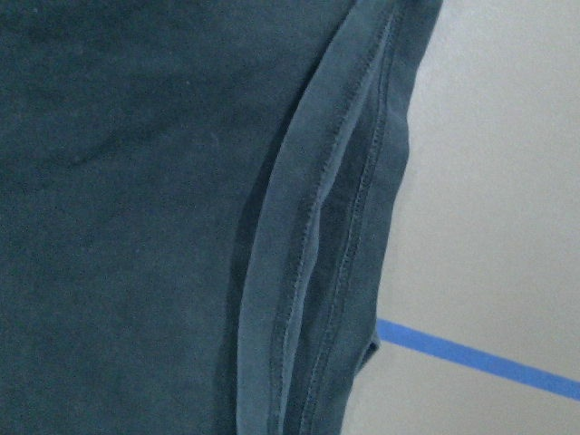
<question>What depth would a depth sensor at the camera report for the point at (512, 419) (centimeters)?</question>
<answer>22.3 centimeters.</answer>
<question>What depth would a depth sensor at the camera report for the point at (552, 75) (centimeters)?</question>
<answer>22.8 centimeters.</answer>
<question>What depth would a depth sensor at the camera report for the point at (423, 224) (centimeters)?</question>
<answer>21.2 centimeters.</answer>
